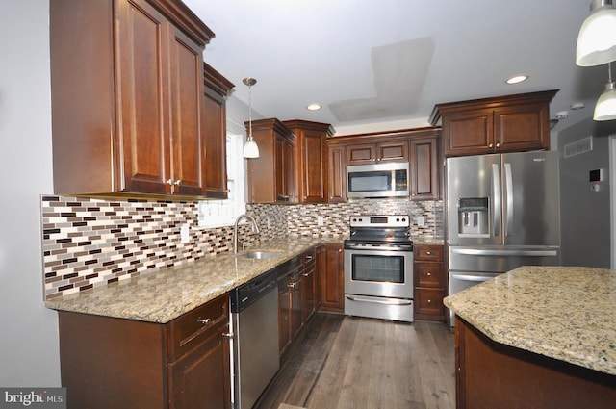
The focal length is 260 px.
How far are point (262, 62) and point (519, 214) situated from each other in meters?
2.85

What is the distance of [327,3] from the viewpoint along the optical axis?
144cm

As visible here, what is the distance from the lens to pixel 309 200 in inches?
133

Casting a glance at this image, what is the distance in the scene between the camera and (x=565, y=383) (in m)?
0.85

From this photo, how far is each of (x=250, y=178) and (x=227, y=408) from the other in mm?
2057

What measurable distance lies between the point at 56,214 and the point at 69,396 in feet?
2.80

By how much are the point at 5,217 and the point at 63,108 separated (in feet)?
1.76

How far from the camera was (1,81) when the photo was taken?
1101mm

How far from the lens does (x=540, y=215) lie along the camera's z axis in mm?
2617

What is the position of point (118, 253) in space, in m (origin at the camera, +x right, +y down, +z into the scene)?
(-1.11, 0.29, 1.53)

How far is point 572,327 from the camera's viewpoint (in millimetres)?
830

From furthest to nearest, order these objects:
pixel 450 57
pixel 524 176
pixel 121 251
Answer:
pixel 524 176
pixel 450 57
pixel 121 251

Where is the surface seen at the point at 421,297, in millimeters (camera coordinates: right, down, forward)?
(1312, 1083, 3020)

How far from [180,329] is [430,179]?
308 cm

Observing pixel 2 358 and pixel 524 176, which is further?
pixel 524 176

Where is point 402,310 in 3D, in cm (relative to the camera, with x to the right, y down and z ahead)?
(108, 121, 297)

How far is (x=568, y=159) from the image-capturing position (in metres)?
3.96

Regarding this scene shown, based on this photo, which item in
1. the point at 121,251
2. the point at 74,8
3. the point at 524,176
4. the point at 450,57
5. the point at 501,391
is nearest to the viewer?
the point at 501,391

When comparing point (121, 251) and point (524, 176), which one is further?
point (524, 176)

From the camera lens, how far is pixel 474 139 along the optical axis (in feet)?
9.25

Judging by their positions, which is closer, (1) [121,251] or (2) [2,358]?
(2) [2,358]

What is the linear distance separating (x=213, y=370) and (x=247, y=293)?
420 mm

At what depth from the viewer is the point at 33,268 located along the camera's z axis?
1180 mm
